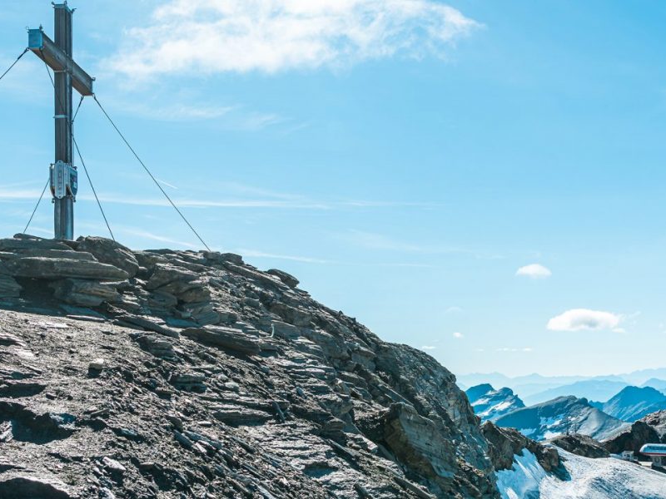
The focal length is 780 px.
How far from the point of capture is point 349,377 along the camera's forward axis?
30382 millimetres

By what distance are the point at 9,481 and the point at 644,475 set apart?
55676 mm

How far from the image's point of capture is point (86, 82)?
30.5 m

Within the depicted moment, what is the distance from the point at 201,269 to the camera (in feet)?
108

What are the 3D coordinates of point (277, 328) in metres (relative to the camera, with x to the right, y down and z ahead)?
(-2.12, 3.09, 30.41)

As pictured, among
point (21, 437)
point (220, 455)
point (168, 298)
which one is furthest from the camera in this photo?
point (168, 298)

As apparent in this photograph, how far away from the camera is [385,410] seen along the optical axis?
93.3ft

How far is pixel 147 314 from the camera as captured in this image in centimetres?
2719

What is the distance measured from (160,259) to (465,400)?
20.4 m

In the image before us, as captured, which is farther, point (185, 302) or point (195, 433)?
point (185, 302)

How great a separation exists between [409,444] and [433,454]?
159 cm

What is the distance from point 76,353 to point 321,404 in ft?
27.2

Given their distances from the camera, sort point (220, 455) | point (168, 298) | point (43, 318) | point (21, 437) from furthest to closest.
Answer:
point (168, 298), point (43, 318), point (220, 455), point (21, 437)

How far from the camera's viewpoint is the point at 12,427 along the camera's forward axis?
53.2ft

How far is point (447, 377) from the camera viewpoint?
43.1 metres

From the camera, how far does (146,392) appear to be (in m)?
20.2

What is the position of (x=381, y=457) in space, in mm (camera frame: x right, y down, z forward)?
(1569, 6630, 24732)

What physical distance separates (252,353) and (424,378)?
48.3ft

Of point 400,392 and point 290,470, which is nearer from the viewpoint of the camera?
point 290,470

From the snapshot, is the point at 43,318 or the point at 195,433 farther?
the point at 43,318

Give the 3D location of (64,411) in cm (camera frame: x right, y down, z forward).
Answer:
(-574, 348, 1719)

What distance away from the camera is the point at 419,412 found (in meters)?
32.8

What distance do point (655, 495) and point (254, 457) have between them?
43.7m
